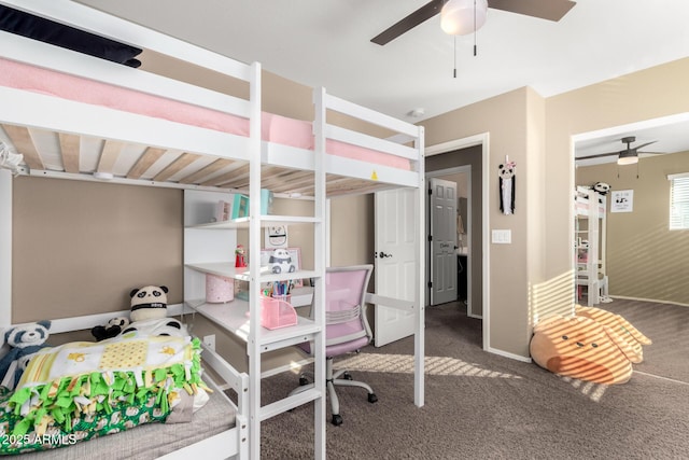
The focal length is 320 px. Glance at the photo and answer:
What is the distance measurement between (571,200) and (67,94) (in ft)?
11.7

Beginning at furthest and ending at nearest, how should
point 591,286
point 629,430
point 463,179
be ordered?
point 463,179
point 591,286
point 629,430

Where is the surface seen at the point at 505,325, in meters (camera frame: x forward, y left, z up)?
(2.96, -1.51, -0.90)

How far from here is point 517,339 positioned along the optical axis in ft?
9.42

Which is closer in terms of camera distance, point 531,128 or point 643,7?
point 643,7

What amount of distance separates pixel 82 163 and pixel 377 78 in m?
2.17

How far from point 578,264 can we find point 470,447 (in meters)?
3.43

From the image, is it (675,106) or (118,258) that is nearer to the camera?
(118,258)

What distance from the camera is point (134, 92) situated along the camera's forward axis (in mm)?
1027

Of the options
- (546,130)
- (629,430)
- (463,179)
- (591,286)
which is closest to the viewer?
(629,430)

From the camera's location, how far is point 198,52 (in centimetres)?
115

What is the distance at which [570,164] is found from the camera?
295 centimetres

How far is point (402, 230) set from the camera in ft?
11.6

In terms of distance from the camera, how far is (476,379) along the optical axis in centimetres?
245

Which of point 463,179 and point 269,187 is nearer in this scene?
point 269,187

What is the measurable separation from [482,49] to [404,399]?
254 cm

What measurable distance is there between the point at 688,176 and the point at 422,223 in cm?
442

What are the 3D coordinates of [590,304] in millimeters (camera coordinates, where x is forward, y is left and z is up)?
(4059, -3155, -953)

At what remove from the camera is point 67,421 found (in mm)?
987

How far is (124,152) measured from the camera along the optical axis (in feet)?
4.47

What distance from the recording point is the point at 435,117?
3529 millimetres

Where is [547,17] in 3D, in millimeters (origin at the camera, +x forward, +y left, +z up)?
(1531, -982, 1026)

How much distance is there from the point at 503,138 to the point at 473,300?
2.29 m
